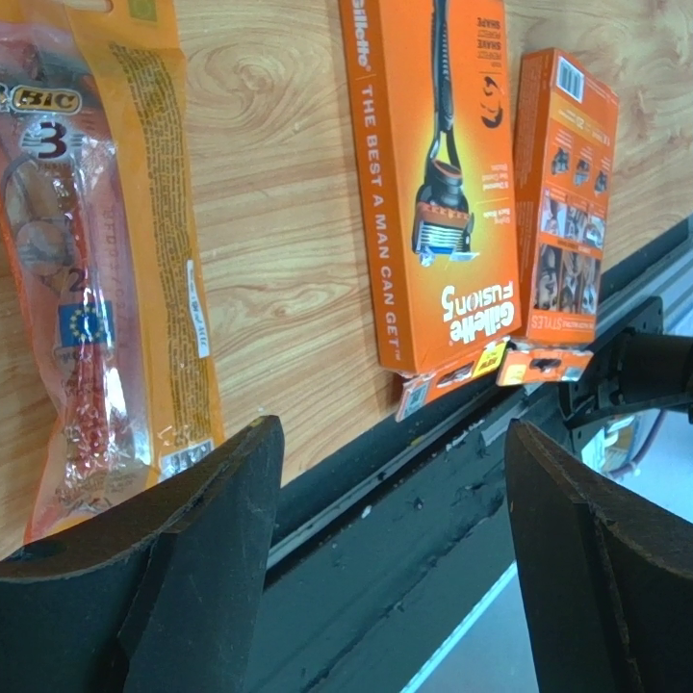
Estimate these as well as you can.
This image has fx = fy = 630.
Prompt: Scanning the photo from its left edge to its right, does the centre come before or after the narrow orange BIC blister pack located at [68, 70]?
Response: After

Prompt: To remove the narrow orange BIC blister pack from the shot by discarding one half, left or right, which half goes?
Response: Left

